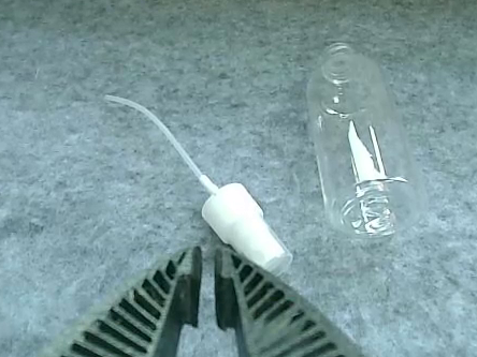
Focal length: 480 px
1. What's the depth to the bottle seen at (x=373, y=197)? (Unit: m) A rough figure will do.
0.23 meters
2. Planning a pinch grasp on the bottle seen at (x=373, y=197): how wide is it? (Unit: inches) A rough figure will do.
2 inches
